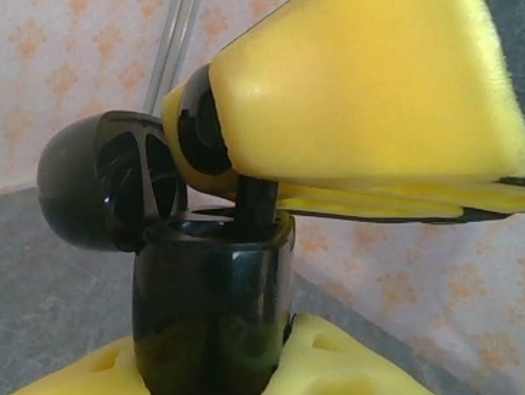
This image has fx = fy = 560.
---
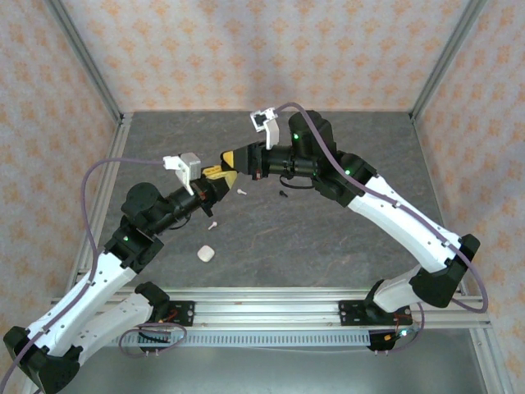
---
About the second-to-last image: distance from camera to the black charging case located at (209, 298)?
Close to 67 mm.

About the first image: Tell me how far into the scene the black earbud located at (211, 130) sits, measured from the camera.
Somewhere near 78 mm.

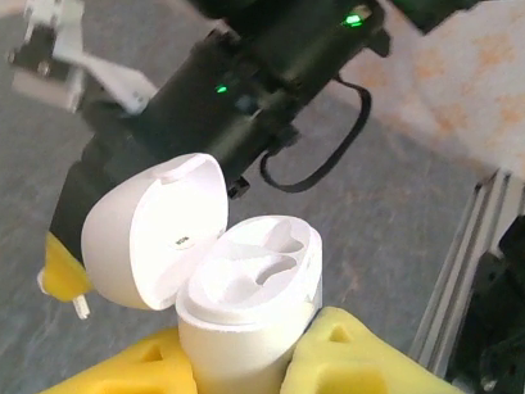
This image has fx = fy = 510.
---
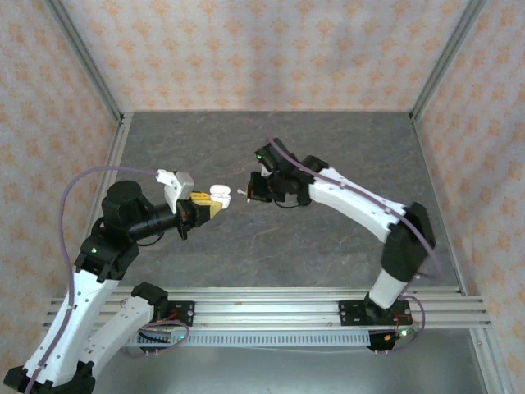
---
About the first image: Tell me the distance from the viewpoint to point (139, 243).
Around 72 mm.

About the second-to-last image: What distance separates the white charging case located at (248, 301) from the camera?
It's about 78 mm away.

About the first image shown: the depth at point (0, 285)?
Estimated at 611 mm.

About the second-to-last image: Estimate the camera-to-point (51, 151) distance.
Depth: 554 mm.

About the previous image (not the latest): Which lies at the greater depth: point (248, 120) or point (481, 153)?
Point (481, 153) is further away.

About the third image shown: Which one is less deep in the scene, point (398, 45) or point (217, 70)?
Should be point (217, 70).

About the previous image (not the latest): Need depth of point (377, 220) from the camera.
Depth: 639 mm.

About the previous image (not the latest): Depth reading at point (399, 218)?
I'd say 651 mm.

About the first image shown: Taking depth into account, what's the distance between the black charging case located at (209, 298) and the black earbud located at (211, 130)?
That's roughly 24 mm.

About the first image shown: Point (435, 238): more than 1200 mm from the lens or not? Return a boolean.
false

